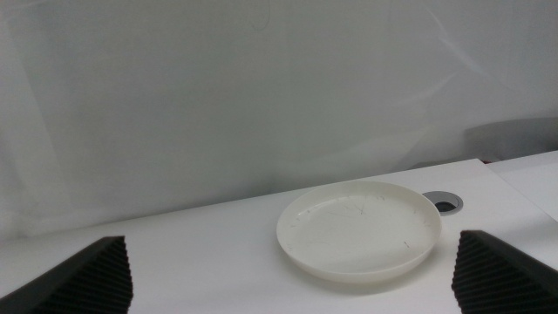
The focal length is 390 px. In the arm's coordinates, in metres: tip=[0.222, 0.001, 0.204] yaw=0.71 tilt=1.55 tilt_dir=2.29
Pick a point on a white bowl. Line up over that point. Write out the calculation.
White bowl: pixel (359, 228)
Spot straight below the gripper: below the image
Gap right in the image ≈ 0.061 m
Gap up in the image ≈ 0.301 m
Image right, in the arm's axes = (cos(yaw), sin(yaw)) = (cos(0.71), sin(0.71)) = (0.758, 0.652)
Image up, in the arm's axes = (-sin(yaw), cos(yaw)) = (-0.652, 0.758)
Move = gap right × image right + gap up × image up = 0.061 × (0.758, 0.652) + 0.301 × (-0.652, 0.758) = (-0.150, 0.268) m
Target = tip + move = (0.222, 0.001) + (-0.150, 0.268) = (0.072, 0.269) m
Length of the move = √((-0.150)² + 0.268²) = 0.307 m
Lined up before the move (within 0.02 m)? 0.307 ≥ 0.02, so no
